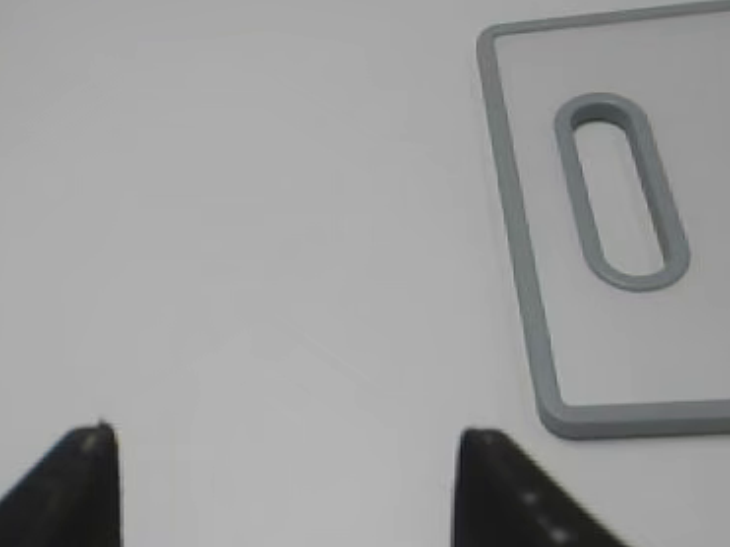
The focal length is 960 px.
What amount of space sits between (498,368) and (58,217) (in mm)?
219

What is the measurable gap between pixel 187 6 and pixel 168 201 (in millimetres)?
148

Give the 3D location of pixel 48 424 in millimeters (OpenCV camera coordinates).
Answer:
(-127, 61, 382)

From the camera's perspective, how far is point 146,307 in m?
0.413

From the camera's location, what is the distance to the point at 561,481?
13.95 inches

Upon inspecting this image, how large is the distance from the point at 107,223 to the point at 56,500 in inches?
14.37

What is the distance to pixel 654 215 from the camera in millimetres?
419

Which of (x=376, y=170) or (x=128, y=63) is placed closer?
(x=376, y=170)

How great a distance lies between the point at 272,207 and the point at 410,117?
0.083 metres

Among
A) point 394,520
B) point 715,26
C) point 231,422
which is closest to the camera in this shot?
point 394,520

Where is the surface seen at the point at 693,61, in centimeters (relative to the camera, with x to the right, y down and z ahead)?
(15.3, -9.9, 47.0)

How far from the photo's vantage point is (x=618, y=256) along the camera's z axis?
1.341ft

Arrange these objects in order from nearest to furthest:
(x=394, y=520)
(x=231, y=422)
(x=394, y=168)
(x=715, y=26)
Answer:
(x=394, y=520)
(x=231, y=422)
(x=394, y=168)
(x=715, y=26)

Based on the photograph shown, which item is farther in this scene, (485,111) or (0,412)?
(485,111)

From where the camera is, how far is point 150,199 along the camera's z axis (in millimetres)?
452

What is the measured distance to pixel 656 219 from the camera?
41.7 centimetres

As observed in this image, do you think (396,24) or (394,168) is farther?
(396,24)

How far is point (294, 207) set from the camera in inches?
17.36

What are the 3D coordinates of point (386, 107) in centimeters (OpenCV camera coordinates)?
(1.1, -8.2, 47.6)

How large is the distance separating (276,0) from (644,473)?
0.322 metres

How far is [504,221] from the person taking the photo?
1.397 ft

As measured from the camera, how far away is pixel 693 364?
374 mm

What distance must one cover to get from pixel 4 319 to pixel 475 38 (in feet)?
0.889
